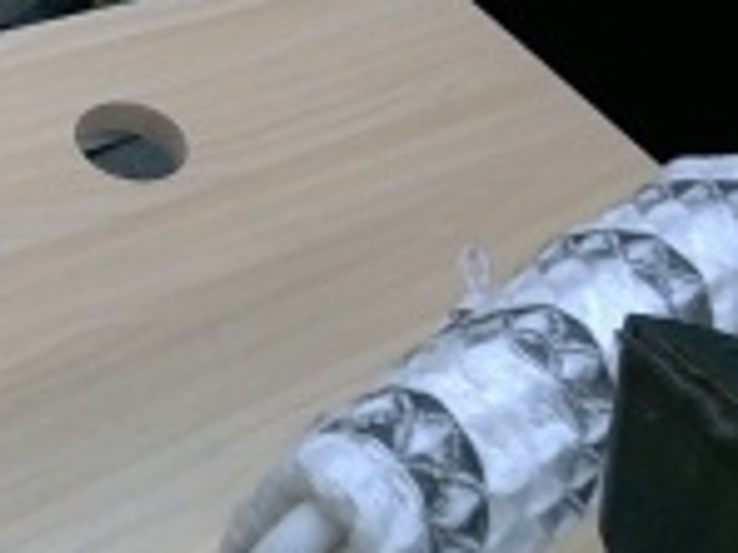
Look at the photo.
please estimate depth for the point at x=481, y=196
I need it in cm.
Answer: 51.6 cm from the camera.
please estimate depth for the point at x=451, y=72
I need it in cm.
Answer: 57.6 cm from the camera.
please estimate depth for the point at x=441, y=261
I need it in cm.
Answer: 48.0 cm from the camera.
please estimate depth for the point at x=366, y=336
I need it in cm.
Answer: 43.6 cm from the camera.
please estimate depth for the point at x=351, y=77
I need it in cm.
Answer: 54.6 cm from the camera.
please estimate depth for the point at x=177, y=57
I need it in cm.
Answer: 51.1 cm from the camera.
